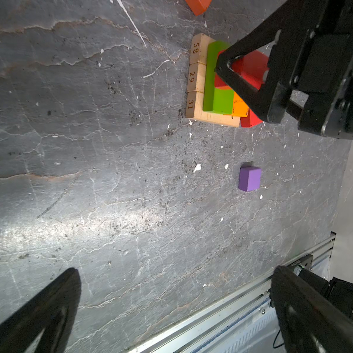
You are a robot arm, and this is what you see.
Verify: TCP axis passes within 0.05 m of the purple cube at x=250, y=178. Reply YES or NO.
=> NO
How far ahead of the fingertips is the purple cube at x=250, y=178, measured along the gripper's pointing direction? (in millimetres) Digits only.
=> 178
